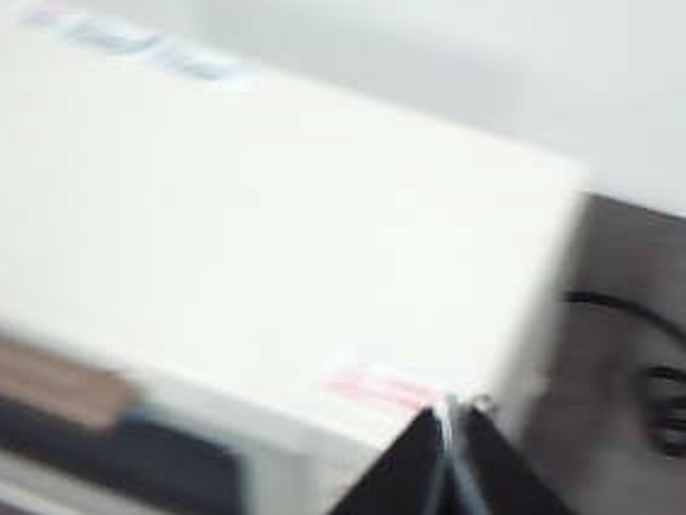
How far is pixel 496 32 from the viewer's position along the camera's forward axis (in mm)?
767

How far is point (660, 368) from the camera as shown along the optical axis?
0.684m

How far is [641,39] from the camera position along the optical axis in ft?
2.376

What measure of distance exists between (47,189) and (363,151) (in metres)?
0.155

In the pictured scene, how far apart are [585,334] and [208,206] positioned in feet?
1.058

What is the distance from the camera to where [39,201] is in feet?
1.755

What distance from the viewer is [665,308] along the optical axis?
0.761 metres

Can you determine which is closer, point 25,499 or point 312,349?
point 312,349

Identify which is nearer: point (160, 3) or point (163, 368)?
point (163, 368)

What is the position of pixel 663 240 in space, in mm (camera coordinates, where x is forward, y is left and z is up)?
(808, -243, 13)

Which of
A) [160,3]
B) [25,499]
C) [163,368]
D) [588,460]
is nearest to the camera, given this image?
[163,368]

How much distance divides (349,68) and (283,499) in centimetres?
42.6

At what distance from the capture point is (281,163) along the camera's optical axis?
555 millimetres

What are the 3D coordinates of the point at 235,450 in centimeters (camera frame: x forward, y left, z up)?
(49.2, 4.7, -8.5)

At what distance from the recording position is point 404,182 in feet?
1.791

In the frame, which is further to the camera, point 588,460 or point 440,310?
point 588,460

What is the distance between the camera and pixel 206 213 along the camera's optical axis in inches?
20.87

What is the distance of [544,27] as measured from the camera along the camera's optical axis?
748mm

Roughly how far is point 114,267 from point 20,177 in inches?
3.10

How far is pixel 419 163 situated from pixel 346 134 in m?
0.043

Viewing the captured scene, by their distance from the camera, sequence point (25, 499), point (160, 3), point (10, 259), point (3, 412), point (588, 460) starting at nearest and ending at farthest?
point (10, 259)
point (3, 412)
point (25, 499)
point (588, 460)
point (160, 3)

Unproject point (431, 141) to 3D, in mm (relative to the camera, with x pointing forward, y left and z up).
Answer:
(568, -46, 61)

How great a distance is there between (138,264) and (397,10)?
1.180ft
